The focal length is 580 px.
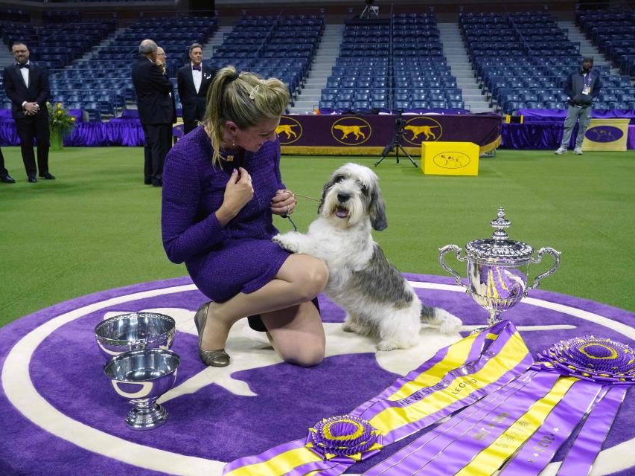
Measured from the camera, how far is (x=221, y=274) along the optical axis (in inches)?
98.4

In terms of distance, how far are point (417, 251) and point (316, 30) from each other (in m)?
18.9

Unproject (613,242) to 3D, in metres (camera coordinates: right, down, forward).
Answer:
(2.54, 0.04, 4.97)

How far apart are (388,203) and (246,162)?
14.3 feet

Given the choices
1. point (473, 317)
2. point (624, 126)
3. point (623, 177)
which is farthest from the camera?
point (624, 126)

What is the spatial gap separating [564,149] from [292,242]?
37.3 feet

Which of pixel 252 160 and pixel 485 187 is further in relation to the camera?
pixel 485 187

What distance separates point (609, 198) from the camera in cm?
706

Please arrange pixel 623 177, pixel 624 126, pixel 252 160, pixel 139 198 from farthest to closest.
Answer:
pixel 624 126
pixel 623 177
pixel 139 198
pixel 252 160

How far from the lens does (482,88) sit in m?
17.5

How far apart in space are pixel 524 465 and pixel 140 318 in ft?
5.40

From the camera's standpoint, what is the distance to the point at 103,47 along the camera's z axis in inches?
886

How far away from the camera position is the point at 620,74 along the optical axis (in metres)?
17.8

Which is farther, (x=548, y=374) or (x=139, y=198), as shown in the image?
(x=139, y=198)

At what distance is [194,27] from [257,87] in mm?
22257

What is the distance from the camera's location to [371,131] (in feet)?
38.2

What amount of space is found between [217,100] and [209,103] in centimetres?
7

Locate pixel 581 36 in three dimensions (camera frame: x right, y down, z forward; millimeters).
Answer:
(9554, -7328, 20959)

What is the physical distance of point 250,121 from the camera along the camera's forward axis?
226 centimetres

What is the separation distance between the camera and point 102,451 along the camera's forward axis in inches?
75.0

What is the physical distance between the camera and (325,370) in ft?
8.47

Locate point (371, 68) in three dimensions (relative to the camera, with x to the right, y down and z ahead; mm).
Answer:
(1705, -5413, 18392)
